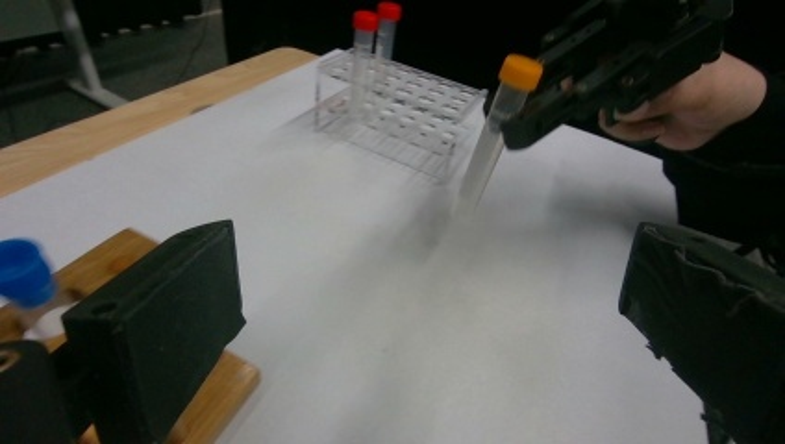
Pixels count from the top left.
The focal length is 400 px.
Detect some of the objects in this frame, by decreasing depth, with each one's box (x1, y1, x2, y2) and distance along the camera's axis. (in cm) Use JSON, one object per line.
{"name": "clear test tube rack", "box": [315, 50, 487, 181], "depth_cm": 37.3}
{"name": "red-capped test tube", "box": [350, 9, 378, 117], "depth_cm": 35.2}
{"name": "wooden block", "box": [0, 229, 261, 444], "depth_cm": 20.8}

